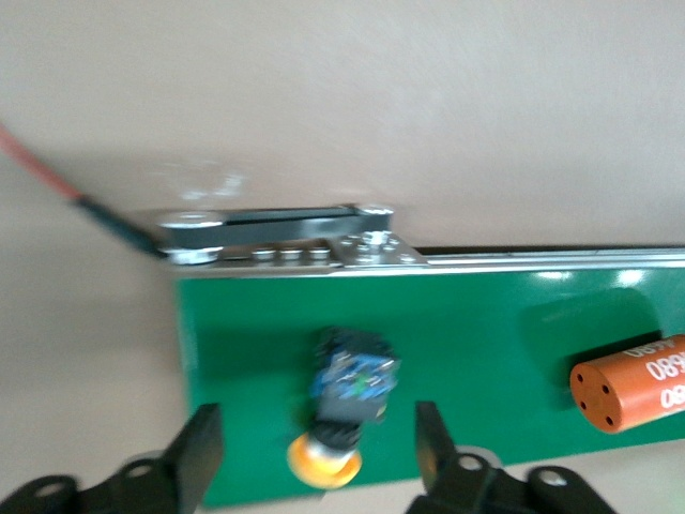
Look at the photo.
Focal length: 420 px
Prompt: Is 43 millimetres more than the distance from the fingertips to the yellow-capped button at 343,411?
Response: No.

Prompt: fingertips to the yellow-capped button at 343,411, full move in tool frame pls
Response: Right: 9 millimetres, down: 22 millimetres and forward: 53 millimetres.

